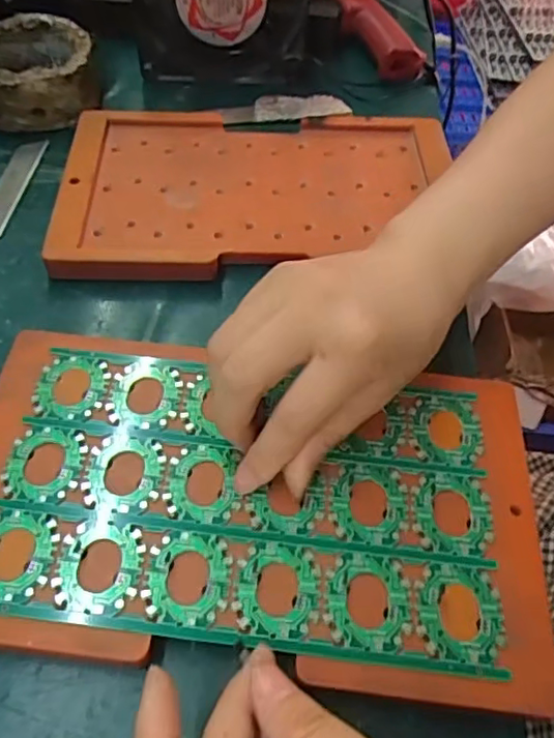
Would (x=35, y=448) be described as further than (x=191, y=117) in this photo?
No

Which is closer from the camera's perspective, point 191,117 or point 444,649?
point 444,649

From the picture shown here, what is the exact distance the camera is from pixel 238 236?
13.85 inches

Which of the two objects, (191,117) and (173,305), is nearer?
(173,305)

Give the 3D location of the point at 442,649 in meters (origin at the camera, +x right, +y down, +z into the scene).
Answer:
(0.060, 0.101, 0.229)

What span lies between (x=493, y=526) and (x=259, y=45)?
367 mm

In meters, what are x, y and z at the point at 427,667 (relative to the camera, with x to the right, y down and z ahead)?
(0.053, 0.106, 0.225)

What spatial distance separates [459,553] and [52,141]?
352 mm

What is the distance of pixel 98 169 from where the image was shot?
0.376 metres

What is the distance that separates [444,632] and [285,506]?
0.075m

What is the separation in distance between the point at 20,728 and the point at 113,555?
0.065 metres

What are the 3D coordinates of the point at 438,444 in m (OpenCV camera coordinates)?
(0.072, 0.033, 0.279)

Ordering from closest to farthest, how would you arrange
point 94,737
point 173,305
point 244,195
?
1. point 94,737
2. point 173,305
3. point 244,195

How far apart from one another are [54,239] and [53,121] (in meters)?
0.127

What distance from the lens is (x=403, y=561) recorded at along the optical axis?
247 mm

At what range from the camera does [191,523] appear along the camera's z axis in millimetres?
251

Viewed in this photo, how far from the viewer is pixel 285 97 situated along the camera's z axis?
43.5 centimetres

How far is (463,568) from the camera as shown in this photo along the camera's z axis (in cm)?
24.6

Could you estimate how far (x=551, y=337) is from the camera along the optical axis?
1.094 meters

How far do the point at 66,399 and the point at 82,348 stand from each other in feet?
0.099

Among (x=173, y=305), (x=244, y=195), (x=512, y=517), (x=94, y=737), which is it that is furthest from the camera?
(x=244, y=195)

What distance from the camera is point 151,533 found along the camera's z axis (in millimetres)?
247

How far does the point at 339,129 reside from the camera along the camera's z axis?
41.4 centimetres
